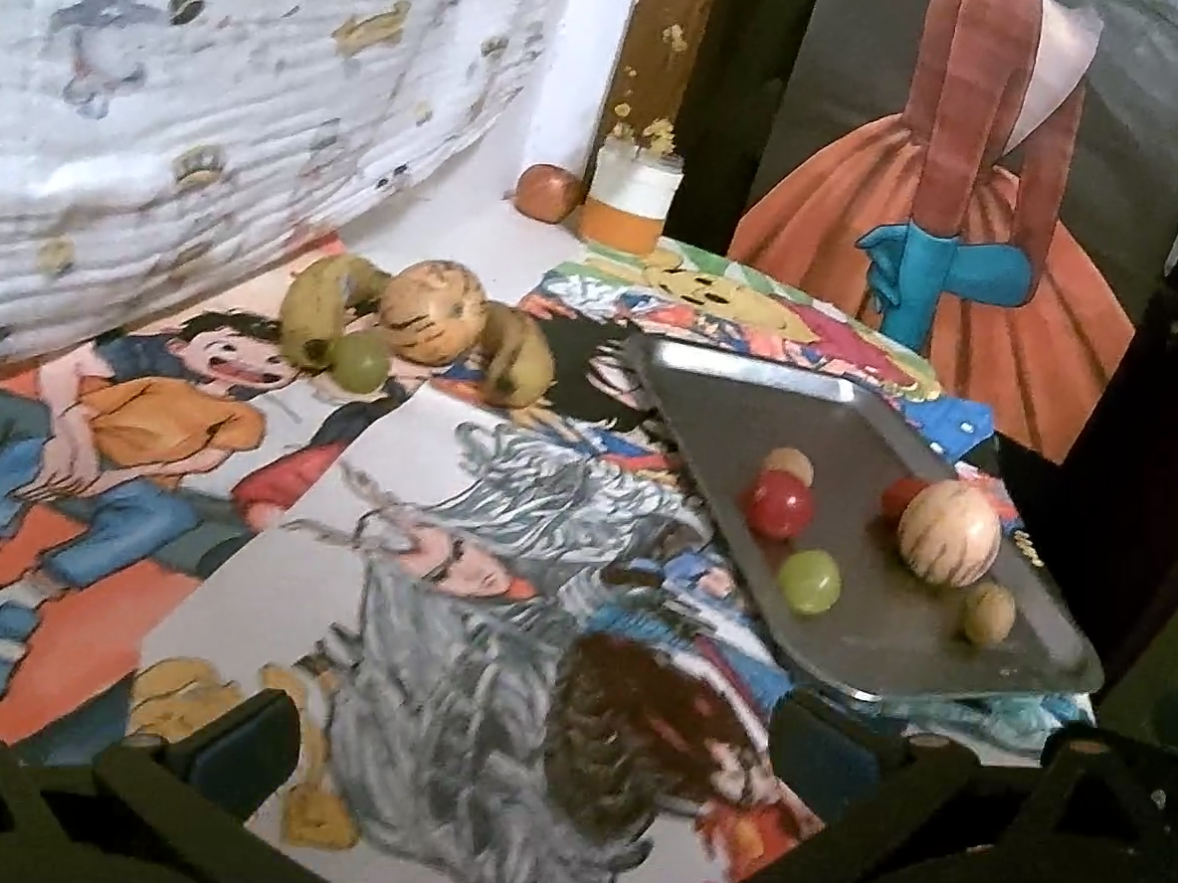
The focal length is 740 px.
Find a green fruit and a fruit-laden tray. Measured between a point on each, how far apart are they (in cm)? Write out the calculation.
Green fruit: pixel (812, 581), depth: about 26.8 cm
Fruit-laden tray: pixel (888, 638), depth: about 27.8 cm
Offset in the image plane: about 4.8 cm
Depth offset = 27.8 - 26.8 = 1.0 cm
Total distance = sqrt(offset in the image plane^2 + depth offset^2) = sqrt(4.8^2 + 1.0^2) = 4.9 cm
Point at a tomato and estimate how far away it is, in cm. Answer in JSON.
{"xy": [778, 508], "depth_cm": 30.5}
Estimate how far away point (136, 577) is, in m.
0.194
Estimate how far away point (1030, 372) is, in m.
0.847
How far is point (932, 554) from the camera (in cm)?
31.0
